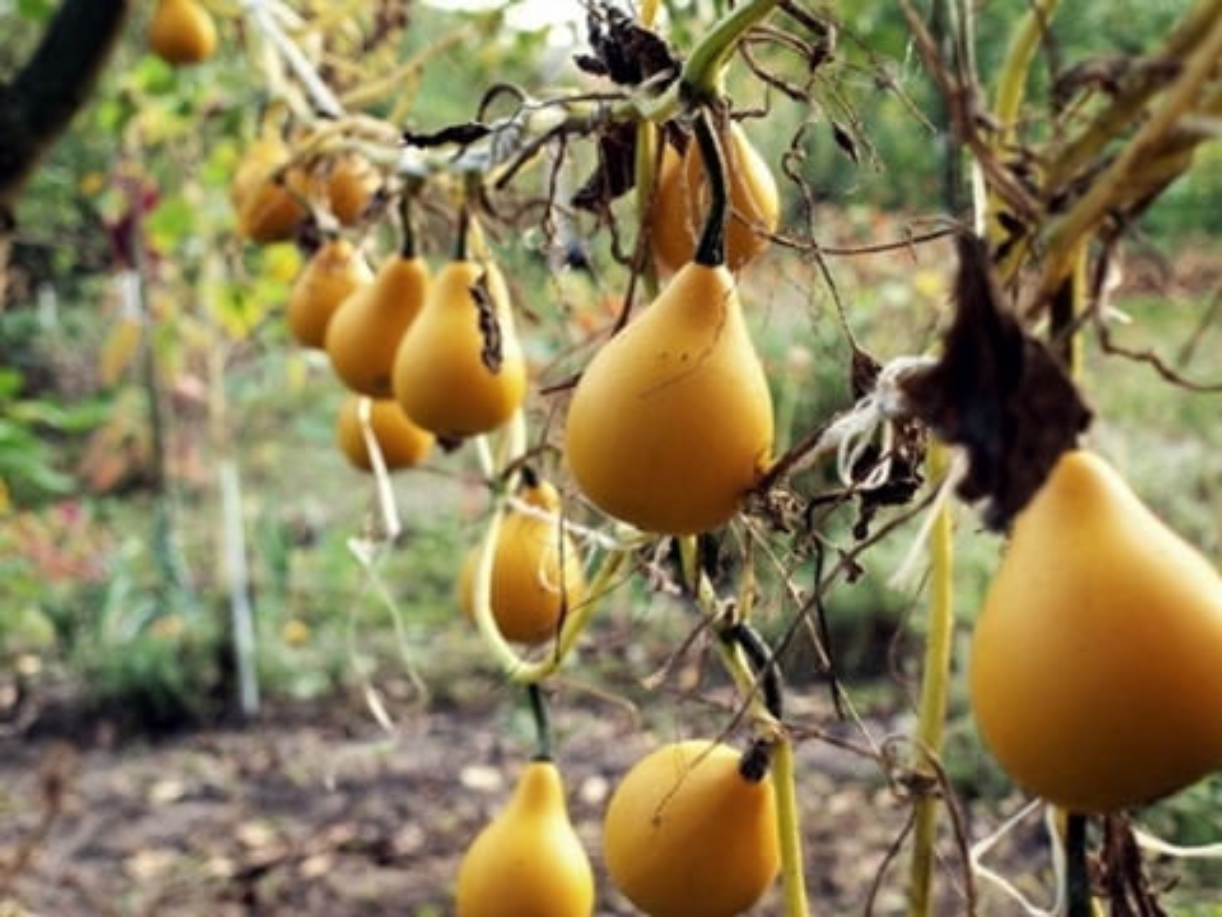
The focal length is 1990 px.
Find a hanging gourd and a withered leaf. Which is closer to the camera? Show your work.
Hanging gourd: at (678, 401), depth ≈ 70.0 cm
Withered leaf: at (996, 393), depth ≈ 56.5 cm
Comparison: 56.5 < 70.0
Closer to the camera: withered leaf
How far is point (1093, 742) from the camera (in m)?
0.58
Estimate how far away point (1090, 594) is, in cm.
58.6
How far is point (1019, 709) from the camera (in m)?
0.59
